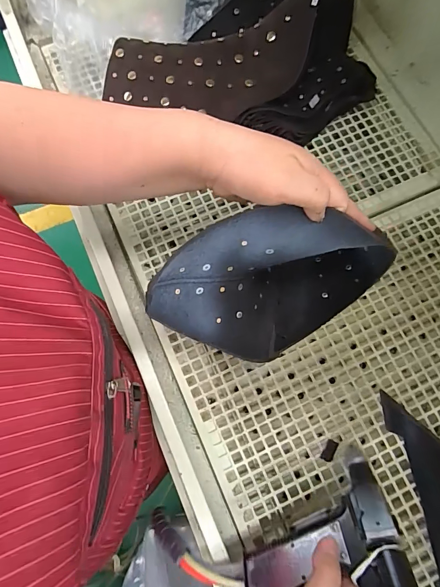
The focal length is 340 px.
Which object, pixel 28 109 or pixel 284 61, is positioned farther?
pixel 284 61

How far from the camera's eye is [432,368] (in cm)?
39.5

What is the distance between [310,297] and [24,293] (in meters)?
0.303

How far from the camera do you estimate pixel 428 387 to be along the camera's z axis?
390 mm

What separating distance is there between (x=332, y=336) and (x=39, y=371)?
1.048 feet

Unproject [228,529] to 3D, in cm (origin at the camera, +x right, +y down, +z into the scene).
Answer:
(0.8, 24.4, 35.1)

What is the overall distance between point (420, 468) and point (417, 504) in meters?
0.037

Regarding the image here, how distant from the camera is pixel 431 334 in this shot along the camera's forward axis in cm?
40.3

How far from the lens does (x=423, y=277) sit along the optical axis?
42.3 centimetres

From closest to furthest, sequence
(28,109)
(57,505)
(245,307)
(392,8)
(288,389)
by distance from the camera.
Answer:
(57,505) → (28,109) → (245,307) → (288,389) → (392,8)

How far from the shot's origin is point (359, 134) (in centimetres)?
47.4

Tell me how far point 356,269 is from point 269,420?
19.7cm

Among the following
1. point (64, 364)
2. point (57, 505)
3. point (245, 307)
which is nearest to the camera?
point (57, 505)

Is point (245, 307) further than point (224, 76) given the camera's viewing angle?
No

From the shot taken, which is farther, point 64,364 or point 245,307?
point 245,307

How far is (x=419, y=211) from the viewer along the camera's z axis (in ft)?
1.465

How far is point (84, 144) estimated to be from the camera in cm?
25.2

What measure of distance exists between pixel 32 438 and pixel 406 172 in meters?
0.513

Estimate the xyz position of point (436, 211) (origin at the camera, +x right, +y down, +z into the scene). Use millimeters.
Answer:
(285, -108, 448)

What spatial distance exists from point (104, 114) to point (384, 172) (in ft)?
1.229

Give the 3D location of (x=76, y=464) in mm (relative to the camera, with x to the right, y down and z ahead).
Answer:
(-76, 91, 180)

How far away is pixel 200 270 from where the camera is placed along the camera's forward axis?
11.45 inches

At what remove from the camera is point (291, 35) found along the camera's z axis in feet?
1.326
